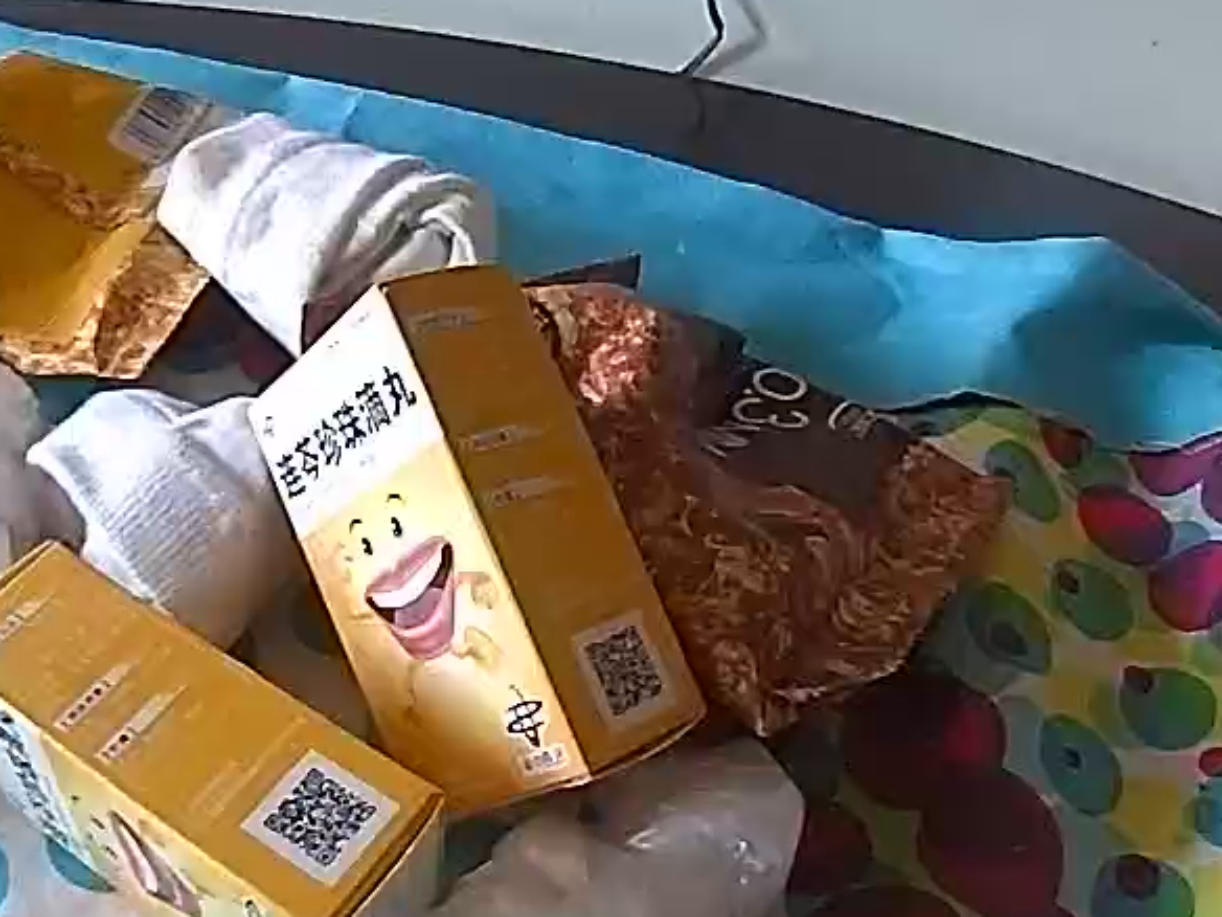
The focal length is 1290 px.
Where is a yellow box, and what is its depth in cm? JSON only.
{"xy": [503, 629], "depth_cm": 20.1}
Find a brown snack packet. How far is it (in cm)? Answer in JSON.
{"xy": [804, 534], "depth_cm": 23.2}
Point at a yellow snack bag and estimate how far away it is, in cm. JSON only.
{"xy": [3, 212], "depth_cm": 31.4}
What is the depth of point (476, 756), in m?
0.213
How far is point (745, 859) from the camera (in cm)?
20.0
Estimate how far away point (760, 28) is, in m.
0.429
